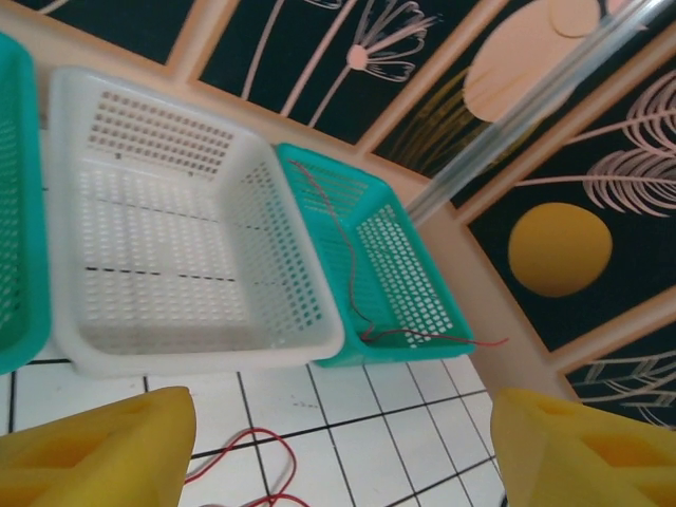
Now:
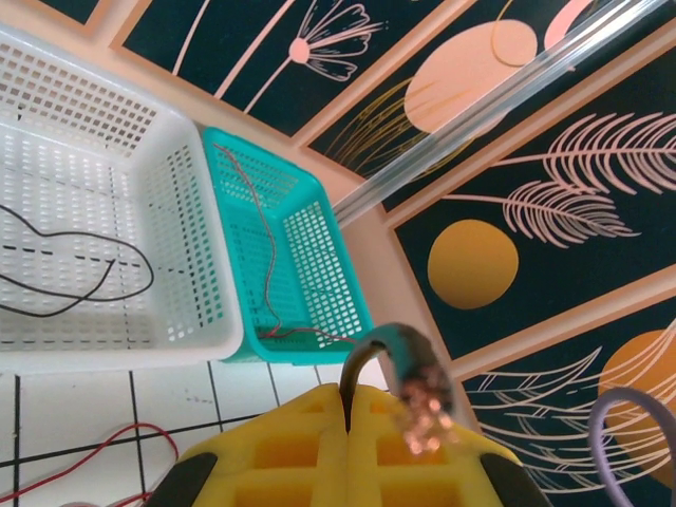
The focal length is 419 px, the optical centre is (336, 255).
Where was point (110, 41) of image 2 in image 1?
[187, 77]
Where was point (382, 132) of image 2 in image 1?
[444, 128]
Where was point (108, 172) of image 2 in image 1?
[195, 198]
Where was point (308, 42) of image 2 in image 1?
[366, 48]
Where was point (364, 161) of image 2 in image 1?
[428, 160]
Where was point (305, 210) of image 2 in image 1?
[378, 215]
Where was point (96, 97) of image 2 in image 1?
[181, 128]
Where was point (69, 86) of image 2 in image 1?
[158, 121]
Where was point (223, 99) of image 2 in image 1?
[289, 117]
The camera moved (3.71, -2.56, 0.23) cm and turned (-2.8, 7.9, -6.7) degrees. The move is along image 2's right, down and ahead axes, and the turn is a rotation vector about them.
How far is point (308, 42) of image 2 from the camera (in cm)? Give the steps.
Match in image 1: (366, 48)
Lens distortion: small
Corrected for the turn = (366, 48) rotated by (2.8, -7.9, 6.7) degrees = (334, 25)
Disparity in x = 334 - 308 = 26 px
Pixels from centre = 334 - 336 = -2 px
Depth = (focal length * move right - pixels from centre * move ahead) / disparity = (419 * 3.71 - (-2) * 0.23) / 26 = (1554.49 - (-0.46)) / 26 = 1554.95 / 26 = 59.8 cm
